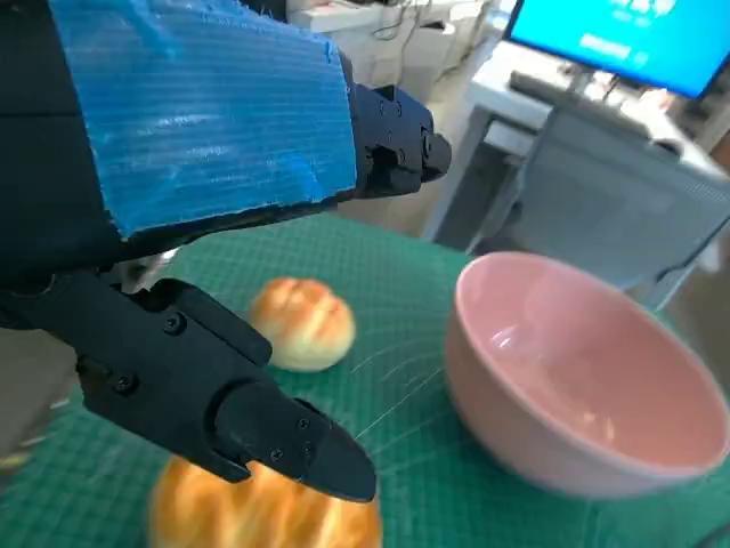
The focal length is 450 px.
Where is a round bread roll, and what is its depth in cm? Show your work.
Position in the image: (302, 325)
Edges: (302, 279), (302, 371)
Size in pixels = 371 - 279 = 92 px
True size ≈ 6.9 cm
Distance from the camera = focal length * true size / size in pixels = 450 * 6.9 / 92 = 33.8 cm
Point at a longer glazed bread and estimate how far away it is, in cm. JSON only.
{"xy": [265, 515], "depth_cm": 20.6}
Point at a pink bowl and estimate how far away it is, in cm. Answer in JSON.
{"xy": [587, 389], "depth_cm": 37.1}
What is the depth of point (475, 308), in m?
0.356
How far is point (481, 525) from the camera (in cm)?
28.3
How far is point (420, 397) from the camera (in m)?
0.352
